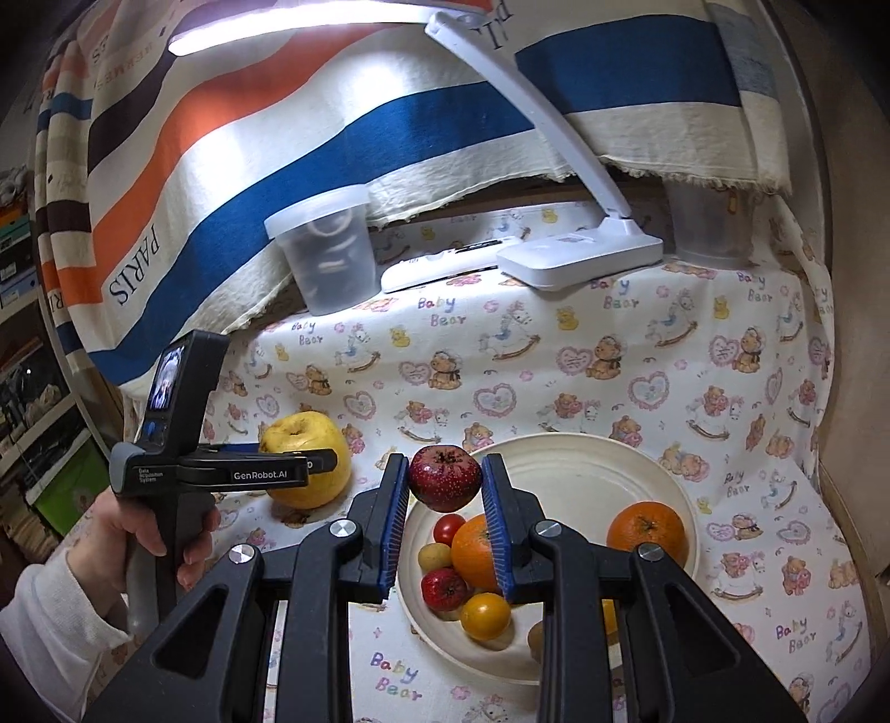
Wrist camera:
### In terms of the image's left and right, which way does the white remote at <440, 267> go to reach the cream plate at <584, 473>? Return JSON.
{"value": "right"}

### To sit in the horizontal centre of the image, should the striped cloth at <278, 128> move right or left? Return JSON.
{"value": "right"}

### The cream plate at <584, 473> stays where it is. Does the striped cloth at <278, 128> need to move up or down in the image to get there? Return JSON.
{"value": "down"}

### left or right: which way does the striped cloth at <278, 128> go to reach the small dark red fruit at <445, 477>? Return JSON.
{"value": "right"}

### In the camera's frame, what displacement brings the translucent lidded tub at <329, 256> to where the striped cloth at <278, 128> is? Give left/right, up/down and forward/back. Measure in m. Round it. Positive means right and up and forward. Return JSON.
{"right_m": -0.07, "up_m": 0.16, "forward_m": -0.02}

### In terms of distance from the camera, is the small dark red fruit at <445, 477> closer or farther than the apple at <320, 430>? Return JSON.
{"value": "closer"}

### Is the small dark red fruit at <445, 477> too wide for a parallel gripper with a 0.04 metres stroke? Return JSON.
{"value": false}

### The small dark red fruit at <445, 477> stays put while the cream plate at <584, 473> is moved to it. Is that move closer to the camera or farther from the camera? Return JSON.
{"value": "closer"}

